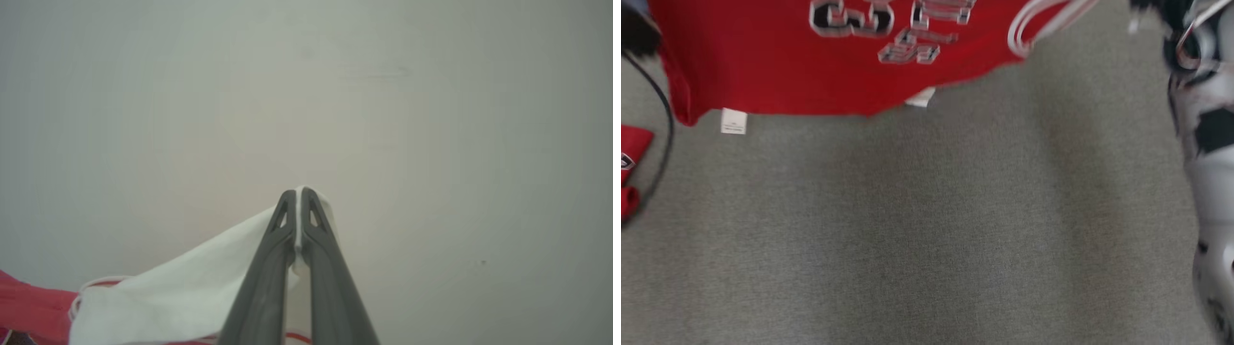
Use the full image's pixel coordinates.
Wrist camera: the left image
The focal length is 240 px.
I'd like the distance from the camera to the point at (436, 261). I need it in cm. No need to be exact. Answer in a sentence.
The point at (436, 261) sits 38 centimeters from the camera.
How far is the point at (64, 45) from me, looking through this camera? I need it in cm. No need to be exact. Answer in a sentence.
In camera coordinates, the point at (64, 45) has a depth of 36 centimeters.
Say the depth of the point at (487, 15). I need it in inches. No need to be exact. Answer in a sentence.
The z-distance from the camera to the point at (487, 15) is 12 inches.
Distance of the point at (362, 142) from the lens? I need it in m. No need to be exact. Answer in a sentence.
Measured from the camera, the point at (362, 142) is 0.36 meters away.
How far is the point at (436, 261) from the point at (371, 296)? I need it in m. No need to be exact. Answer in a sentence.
In the real scene, the point at (436, 261) and the point at (371, 296) are separated by 0.12 meters, point to point.
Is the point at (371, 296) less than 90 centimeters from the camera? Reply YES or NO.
YES
